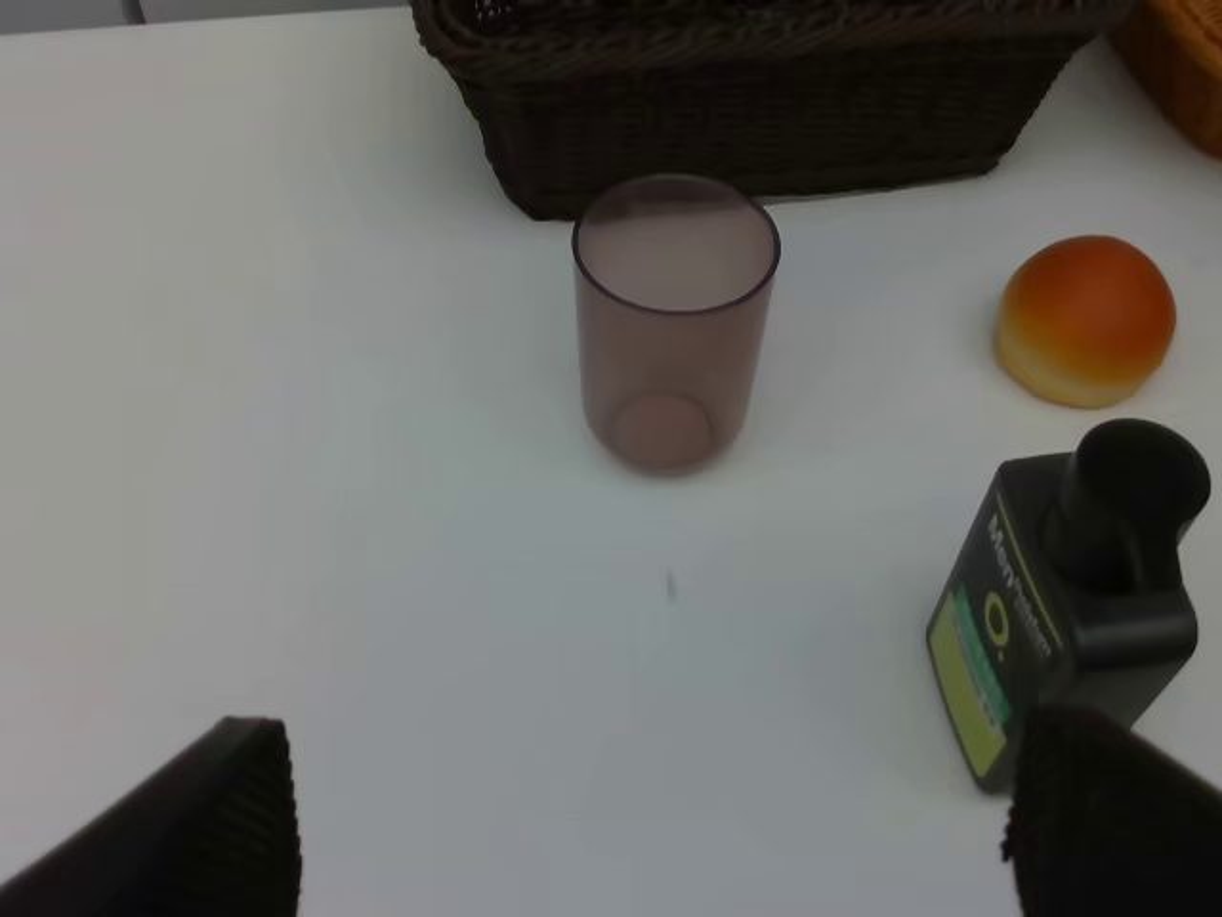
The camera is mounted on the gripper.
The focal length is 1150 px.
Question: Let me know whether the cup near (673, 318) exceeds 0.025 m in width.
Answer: yes

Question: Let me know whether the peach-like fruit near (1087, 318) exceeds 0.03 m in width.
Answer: yes

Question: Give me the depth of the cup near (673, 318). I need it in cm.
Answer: 35.3 cm

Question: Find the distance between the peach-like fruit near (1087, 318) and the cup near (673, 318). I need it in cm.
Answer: 17.4 cm

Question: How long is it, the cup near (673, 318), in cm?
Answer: 10.6 cm

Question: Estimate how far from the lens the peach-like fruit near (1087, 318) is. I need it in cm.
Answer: 42.9 cm

